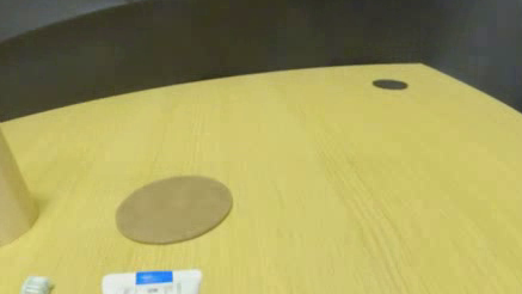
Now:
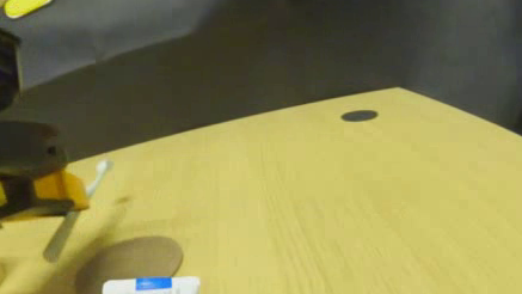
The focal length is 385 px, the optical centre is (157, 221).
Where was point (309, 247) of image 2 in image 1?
[372, 199]
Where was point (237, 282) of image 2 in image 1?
[309, 225]
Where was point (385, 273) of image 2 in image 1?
[444, 228]
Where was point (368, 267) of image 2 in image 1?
[429, 221]
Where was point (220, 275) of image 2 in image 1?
[290, 218]
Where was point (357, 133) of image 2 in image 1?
[386, 100]
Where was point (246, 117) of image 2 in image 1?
[274, 73]
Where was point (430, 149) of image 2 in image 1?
[463, 125]
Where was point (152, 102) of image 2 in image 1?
[180, 49]
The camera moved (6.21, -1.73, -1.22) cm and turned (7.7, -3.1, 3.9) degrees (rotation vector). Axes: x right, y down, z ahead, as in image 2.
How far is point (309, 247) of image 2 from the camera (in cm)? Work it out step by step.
Match in image 1: (372, 199)
Lens distortion: too large to triangulate
Depth ≈ 25.0 cm
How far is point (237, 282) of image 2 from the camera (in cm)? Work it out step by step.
Match in image 1: (309, 225)
Lens distortion: too large to triangulate
Depth ≈ 24.4 cm
